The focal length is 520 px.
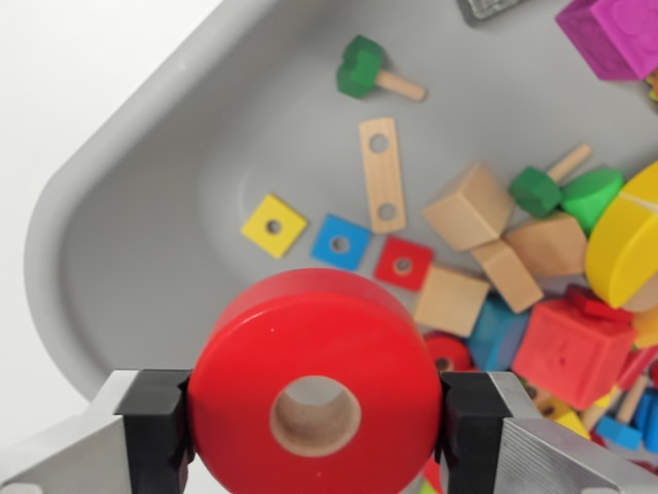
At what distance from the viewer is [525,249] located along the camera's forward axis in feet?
1.268

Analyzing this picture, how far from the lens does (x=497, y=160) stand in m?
0.379

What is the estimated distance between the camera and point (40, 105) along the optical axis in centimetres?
37.2

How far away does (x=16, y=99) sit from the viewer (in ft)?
1.217

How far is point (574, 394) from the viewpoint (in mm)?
359

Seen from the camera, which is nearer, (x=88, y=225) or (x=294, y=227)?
(x=88, y=225)

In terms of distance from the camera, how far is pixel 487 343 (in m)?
0.370

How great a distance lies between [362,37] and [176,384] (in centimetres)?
28.3

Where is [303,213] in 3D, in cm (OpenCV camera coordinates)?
(-2.5, -2.6, 38.6)

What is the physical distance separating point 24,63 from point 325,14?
21.3 centimetres

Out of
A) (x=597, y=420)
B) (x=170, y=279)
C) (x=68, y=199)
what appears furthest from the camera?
(x=597, y=420)

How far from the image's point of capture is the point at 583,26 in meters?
0.324

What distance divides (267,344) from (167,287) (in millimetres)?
269

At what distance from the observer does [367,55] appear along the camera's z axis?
0.323 metres

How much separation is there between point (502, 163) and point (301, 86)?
154mm

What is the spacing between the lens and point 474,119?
0.369 metres

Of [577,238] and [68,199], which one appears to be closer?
[68,199]

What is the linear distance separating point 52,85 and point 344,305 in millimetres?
359

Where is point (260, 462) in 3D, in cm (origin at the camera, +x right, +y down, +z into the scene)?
(-1.6, 4.4, 10.8)

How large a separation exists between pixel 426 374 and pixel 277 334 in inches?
1.20

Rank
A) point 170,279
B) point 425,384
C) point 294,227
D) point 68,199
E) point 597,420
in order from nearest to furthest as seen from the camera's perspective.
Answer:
point 425,384
point 68,199
point 170,279
point 294,227
point 597,420

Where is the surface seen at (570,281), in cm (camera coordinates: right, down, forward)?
(18.1, 2.5, 40.6)
